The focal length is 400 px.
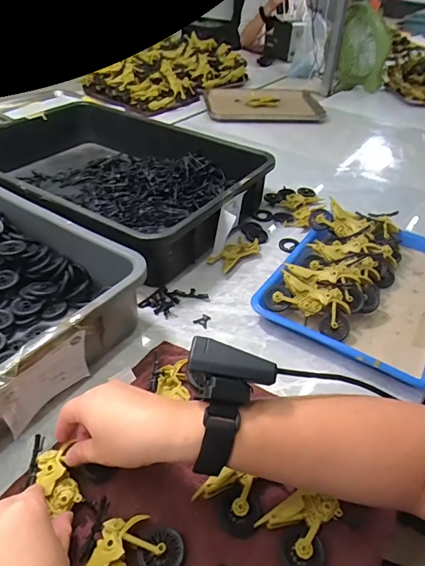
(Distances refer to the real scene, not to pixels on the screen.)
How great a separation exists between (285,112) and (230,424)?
43.35 inches

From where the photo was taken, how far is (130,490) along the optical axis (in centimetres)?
37.4

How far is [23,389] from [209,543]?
22.1cm

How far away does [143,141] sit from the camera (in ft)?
3.057

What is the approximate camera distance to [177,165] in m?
0.790

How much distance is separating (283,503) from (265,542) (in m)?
0.034

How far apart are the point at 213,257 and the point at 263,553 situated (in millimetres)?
416

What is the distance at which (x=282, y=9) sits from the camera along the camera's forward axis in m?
1.742

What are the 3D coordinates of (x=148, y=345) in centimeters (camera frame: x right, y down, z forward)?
(-8.0, 8.0, 51.6)

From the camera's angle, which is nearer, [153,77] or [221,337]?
[221,337]

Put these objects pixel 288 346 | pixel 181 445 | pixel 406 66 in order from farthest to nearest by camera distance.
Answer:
pixel 406 66 → pixel 288 346 → pixel 181 445

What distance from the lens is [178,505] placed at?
0.361m

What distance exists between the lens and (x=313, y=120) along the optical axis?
1.190 meters

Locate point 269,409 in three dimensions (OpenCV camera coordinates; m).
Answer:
(0.045, 0.099, 0.313)

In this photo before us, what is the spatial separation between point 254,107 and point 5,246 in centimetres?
90.5

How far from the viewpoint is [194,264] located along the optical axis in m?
0.632

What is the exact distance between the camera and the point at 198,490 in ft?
1.191

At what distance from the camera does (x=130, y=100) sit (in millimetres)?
1181

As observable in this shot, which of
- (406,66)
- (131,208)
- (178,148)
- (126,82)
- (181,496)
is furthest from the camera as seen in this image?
(406,66)

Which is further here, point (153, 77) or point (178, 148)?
point (153, 77)

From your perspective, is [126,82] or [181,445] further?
[126,82]

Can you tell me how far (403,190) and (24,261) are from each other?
2.581 feet

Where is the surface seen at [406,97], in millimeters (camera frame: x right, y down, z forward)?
(621, -597, 1281)
